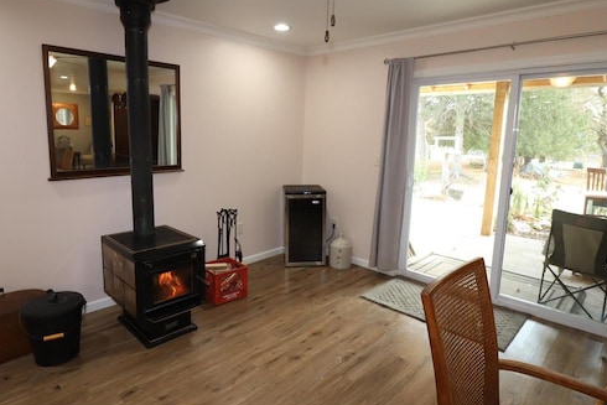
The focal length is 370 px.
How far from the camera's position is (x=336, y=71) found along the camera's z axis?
423 centimetres

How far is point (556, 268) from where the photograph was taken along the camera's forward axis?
3.37 m

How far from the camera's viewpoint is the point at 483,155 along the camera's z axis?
3.63 m

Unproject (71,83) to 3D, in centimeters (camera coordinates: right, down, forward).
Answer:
(-173, -89, 258)

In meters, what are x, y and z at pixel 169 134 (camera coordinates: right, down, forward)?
(-1.23, -0.62, 3.23)

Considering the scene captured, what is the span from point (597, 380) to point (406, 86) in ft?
8.80

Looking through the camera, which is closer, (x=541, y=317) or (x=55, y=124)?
(x=55, y=124)

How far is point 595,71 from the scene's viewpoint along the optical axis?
2886mm

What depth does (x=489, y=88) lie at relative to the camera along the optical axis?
3.47 m

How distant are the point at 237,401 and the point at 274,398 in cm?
22

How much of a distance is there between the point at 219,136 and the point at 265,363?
2212mm

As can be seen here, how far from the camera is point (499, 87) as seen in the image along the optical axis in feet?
11.2

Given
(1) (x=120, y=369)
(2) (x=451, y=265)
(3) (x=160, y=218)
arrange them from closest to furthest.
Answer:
(1) (x=120, y=369) → (3) (x=160, y=218) → (2) (x=451, y=265)

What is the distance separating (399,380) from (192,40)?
321cm

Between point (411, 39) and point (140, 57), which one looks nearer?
point (140, 57)

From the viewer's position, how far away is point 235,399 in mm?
2150

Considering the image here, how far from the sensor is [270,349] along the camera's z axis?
104 inches

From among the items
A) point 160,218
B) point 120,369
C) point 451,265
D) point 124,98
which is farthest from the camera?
point 451,265

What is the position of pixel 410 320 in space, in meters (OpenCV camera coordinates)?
(0.88, 0.98, 3.19)

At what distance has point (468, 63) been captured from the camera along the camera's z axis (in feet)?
11.1

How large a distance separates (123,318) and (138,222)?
81 centimetres

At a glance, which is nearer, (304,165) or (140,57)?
(140,57)

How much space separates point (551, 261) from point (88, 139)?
3.97 meters
